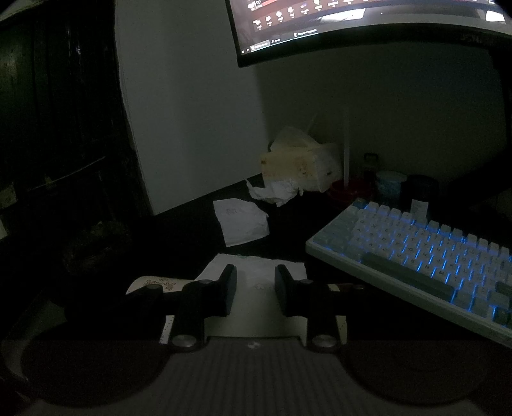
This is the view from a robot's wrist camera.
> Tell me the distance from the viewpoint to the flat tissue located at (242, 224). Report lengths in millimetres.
350 mm
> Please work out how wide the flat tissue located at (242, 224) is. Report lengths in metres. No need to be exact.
0.07 m
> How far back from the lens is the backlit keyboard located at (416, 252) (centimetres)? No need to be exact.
23 cm
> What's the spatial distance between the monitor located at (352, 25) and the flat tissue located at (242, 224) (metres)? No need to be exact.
0.30 m
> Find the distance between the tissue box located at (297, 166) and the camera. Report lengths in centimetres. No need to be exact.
43 cm
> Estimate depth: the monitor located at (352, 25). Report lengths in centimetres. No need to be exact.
16 cm
